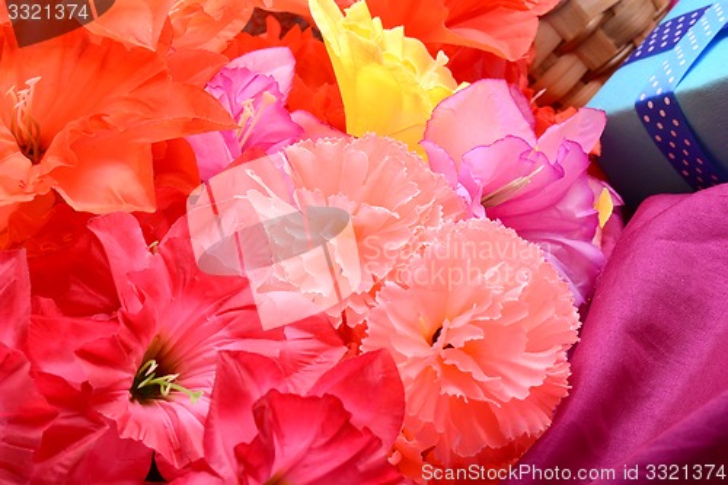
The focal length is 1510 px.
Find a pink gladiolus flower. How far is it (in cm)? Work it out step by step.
Pixel: (159, 341)
Endpoints: (31, 353), (328, 326)
Size in pixels = sqrt((328 - 31)^2 + (353 - 326)^2) = 298 px
Actual size: about 8.5 cm
Distance from the camera = focal length * actual size / size in pixels = 1510 * 8.5 / 298 = 43.1 cm
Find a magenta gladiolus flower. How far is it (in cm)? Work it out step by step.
Pixel: (521, 174)
Endpoints: (455, 95), (603, 264)
Size in pixels = sqrt((603 - 455)^2 + (264 - 95)^2) = 225 px
Actual size: about 7.7 cm
Distance from the camera = focal length * actual size / size in pixels = 1510 * 7.7 / 225 = 51.7 cm
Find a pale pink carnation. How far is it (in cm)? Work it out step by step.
Pixel: (329, 194)
Endpoints: (195, 238), (457, 200)
Size in pixels = sqrt((457 - 195)^2 + (238 - 200)^2) = 265 px
Actual size: about 8.1 cm
Distance from the camera = focal length * actual size / size in pixels = 1510 * 8.1 / 265 = 46.2 cm
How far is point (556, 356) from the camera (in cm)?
46.0
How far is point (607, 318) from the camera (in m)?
0.49
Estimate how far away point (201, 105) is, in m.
0.46
